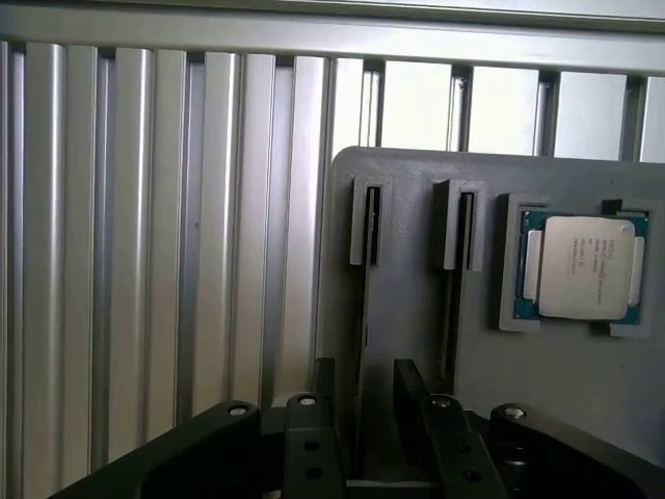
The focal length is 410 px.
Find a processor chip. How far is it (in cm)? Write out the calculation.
Location: (587, 250)
Edge pixels: (582, 318), (590, 218)
Apparent size = sqrt((590 - 582)**2 + (318 - 218)**2) = 100 px
Real size ~ 4.2 cm
Distance from the camera = focal length * real size / apparent size = 410 * 4.2 / 100 = 17.2 cm
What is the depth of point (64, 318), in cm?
19.2
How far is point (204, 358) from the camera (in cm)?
19.3
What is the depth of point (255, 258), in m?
0.191
